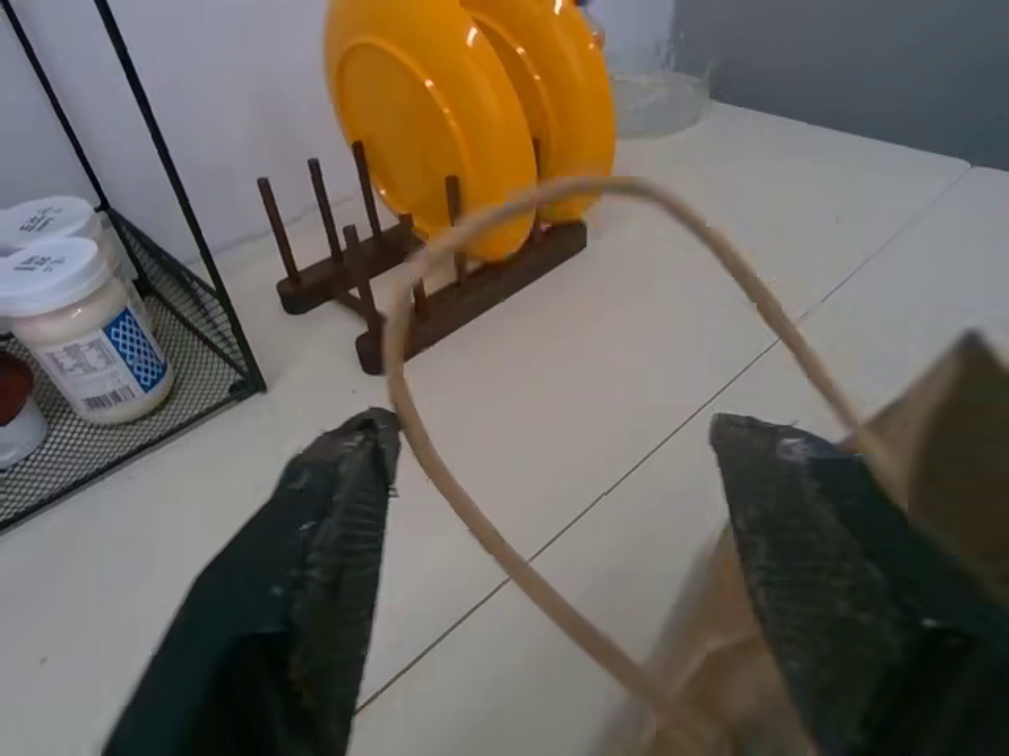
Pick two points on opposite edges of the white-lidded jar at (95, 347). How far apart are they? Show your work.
True size ≈ 10.3 cm
Endpoints: (27, 249), (142, 415)
Size in the image = sqrt((142 - 27)^2 + (415 - 249)^2) = 202 px
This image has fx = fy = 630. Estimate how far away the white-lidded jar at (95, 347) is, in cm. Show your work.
Distance = focal length * true size / size in the image = 630 * 10.3 / 202 = 32.1 cm
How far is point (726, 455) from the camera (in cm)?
10.3
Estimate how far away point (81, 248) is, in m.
0.32
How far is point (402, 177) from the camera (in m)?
0.41
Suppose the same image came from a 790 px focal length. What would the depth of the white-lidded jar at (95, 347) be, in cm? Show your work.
Distance = focal length * true size / size in the image = 790 * 10.3 / 202 = 40.3 cm
